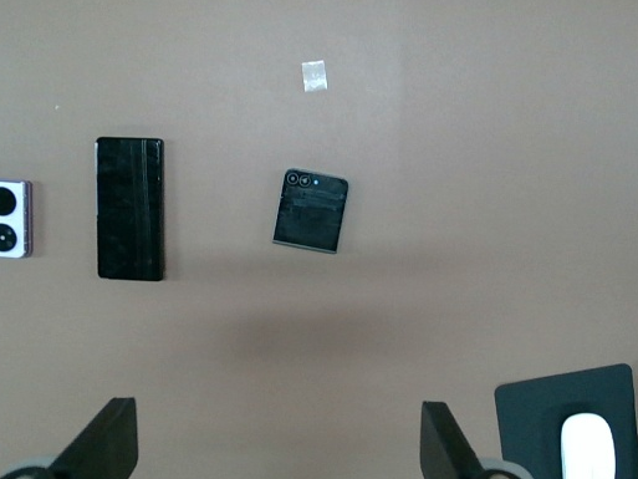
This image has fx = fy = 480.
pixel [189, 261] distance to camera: 53.9 centimeters
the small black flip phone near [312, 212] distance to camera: 52.5 centimeters
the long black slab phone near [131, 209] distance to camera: 51.8 centimeters
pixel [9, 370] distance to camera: 55.6 centimeters
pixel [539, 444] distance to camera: 57.8 centimeters
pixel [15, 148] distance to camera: 51.6 centimeters
